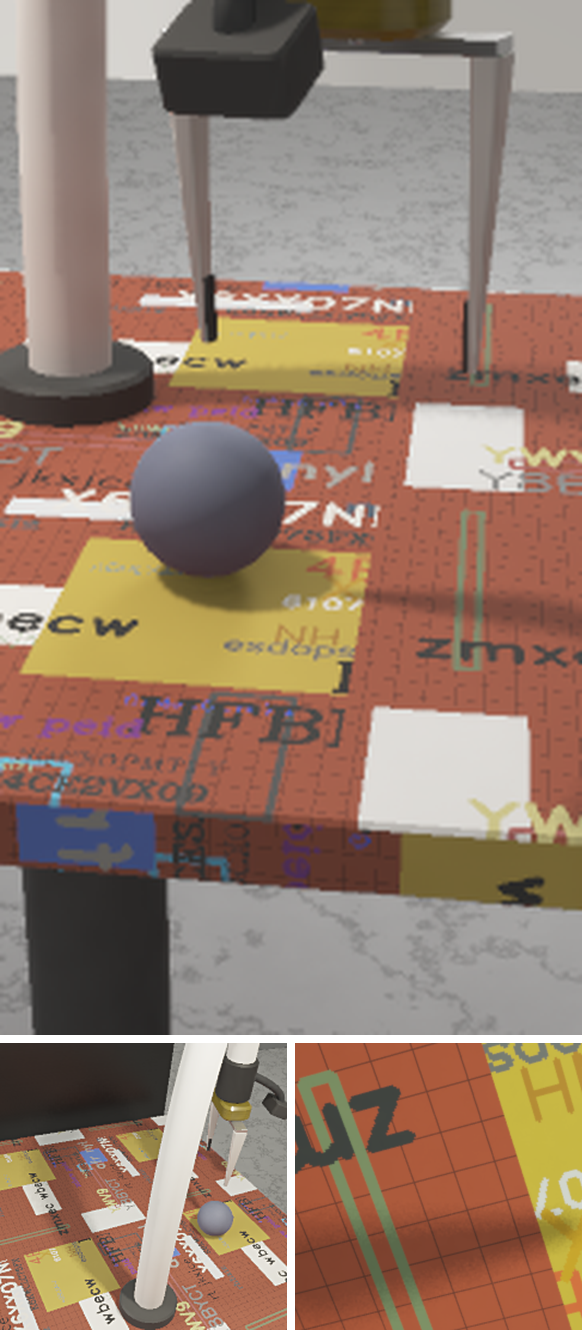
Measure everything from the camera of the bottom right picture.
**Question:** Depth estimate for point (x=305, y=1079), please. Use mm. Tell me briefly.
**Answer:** Somewhere near 236 mm.

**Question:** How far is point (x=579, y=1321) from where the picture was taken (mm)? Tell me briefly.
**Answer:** The depth is 247 mm.

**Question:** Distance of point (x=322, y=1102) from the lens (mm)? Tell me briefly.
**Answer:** That's 238 mm.

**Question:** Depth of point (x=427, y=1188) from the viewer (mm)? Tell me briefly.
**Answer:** Its depth is about 241 mm.

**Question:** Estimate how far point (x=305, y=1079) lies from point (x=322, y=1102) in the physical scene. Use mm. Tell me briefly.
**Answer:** Estimated: 7 mm.

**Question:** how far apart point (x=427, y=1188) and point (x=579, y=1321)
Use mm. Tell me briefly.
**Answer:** Approximately 57 mm.

